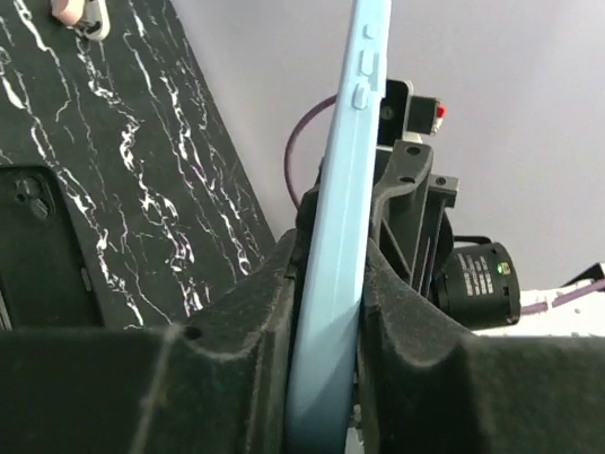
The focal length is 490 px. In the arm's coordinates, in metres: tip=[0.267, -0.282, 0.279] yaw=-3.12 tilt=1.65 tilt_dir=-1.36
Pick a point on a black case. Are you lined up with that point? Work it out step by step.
Black case: at (16, 194)
Spot straight below the gripper: left of the image
Gap right in the image ≈ 0.015 m
Gap up in the image ≈ 0.171 m
Image right, in the arm's axes = (cos(yaw), sin(yaw)) = (cos(-3.12), sin(-3.12)) = (-1.000, -0.022)
Image up, in the arm's axes = (-sin(yaw), cos(yaw)) = (0.022, -1.000)
Move = gap right · image right + gap up · image up = 0.015 · (-1.000, -0.022) + 0.171 · (0.022, -1.000) = (-0.011, -0.171) m
New position = tip + move = (0.267, -0.282) + (-0.011, -0.171) = (0.256, -0.453) m
Length of the move = √((-0.011)² + (-0.171)²) = 0.171 m
Lined up (within 0.02 m)? 0.171 ≥ 0.02, so no
